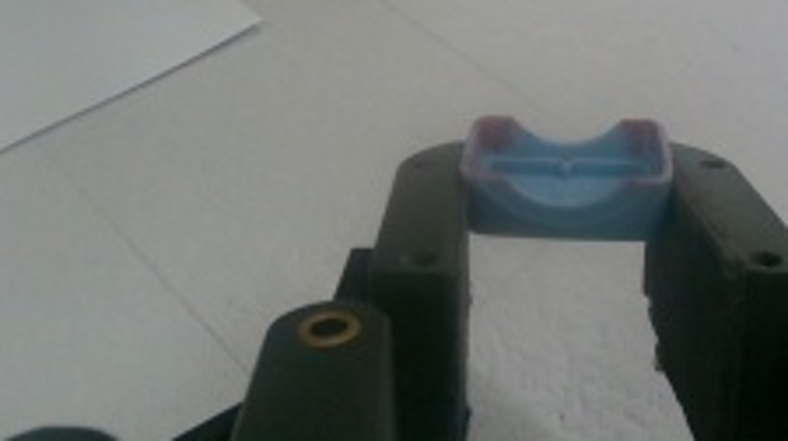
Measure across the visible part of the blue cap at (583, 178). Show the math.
Real span: about 2.2 cm
Opposite edges: (463, 176), (669, 181)
Apparent span = sqrt((669 - 463)^2 + (181 - 176)^2) = 206 px
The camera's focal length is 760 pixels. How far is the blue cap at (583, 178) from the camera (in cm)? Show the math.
Depth = focal length * real span / apparent span = 760 * 2.2 / 206 = 8.1 cm
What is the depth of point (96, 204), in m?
0.155
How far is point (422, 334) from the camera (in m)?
0.066
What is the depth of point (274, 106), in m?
0.179
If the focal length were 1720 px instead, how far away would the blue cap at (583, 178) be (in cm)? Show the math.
Depth = focal length * real span / apparent span = 1720 * 2.2 / 206 = 18.4 cm
